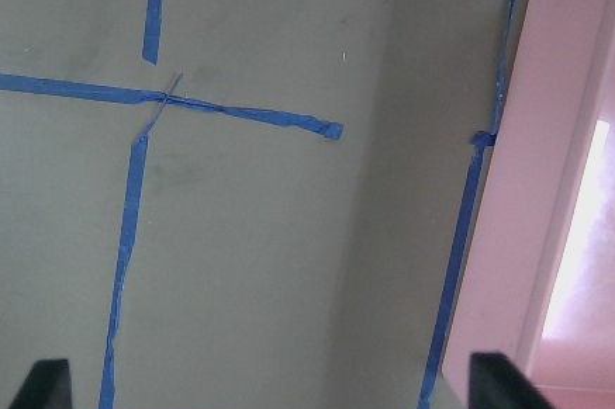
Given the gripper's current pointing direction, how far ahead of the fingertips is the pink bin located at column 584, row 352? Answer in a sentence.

Looking down the gripper's axis, the fingertips are behind the pink bin located at column 584, row 352 by 0.328 m.

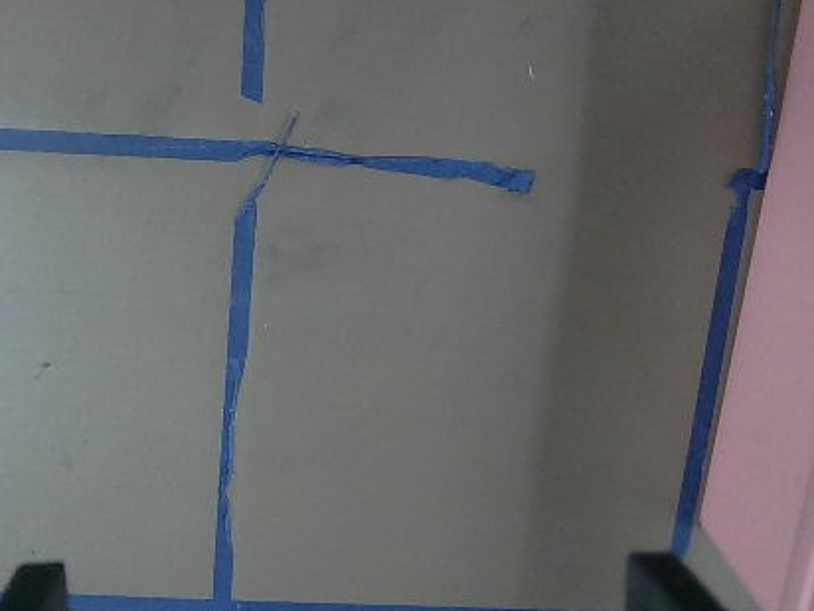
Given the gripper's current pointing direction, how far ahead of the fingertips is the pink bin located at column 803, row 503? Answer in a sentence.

Looking down the gripper's axis, the fingertips are behind the pink bin located at column 803, row 503 by 0.213 m.

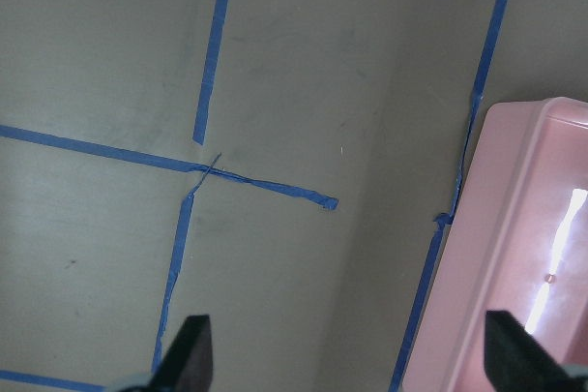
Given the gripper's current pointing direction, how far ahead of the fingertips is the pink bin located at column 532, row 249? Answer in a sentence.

Looking down the gripper's axis, the fingertips are behind the pink bin located at column 532, row 249 by 0.271 m.

